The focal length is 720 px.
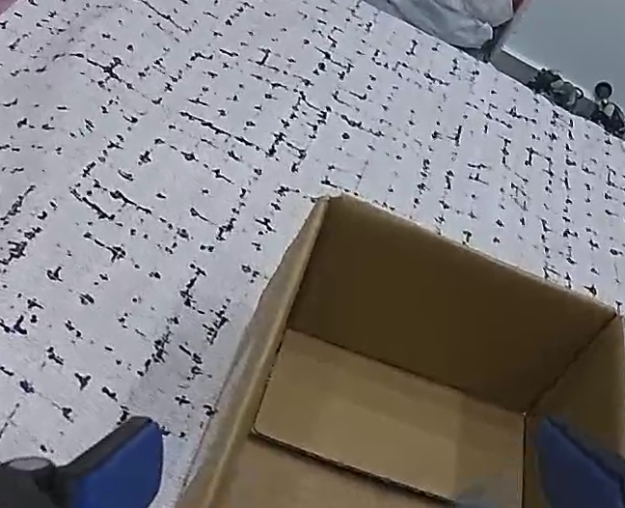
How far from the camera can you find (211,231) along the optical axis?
16.05 inches

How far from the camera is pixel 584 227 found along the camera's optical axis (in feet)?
1.793

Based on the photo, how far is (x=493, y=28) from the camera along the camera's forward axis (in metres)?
1.596

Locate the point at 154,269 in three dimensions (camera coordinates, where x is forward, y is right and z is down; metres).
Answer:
(0.373, -0.083, 0.008)

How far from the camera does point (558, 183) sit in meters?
0.571

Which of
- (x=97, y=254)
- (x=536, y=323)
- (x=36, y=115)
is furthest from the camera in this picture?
(x=36, y=115)

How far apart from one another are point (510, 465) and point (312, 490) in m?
0.105

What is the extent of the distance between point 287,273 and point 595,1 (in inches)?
55.37

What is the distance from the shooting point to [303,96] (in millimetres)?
526

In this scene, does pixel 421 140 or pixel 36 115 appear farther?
pixel 421 140

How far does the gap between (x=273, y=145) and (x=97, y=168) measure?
0.416ft

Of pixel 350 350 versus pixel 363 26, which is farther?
pixel 363 26

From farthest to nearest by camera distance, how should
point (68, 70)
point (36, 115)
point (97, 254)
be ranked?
1. point (68, 70)
2. point (36, 115)
3. point (97, 254)

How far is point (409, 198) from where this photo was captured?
0.489 meters

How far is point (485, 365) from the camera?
353 mm

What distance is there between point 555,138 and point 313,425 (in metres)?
0.400

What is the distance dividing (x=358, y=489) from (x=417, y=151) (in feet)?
0.961

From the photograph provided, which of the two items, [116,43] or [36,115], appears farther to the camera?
[116,43]

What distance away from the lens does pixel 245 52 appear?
0.543 metres

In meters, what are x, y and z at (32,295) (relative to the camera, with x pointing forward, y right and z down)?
(0.321, -0.132, 0.019)

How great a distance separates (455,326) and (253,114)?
22.8cm

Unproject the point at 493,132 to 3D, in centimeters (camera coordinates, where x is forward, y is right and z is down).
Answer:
(58.4, 15.1, -10.2)

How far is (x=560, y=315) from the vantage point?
0.319 meters
